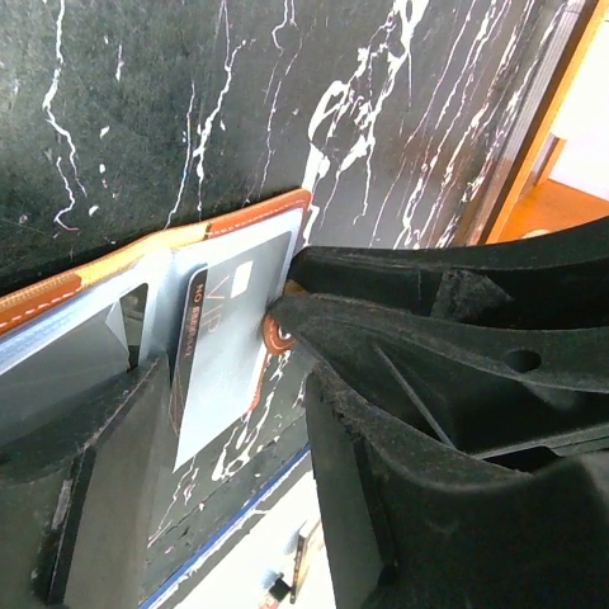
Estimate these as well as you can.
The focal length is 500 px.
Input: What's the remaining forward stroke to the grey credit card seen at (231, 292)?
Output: 20 millimeters
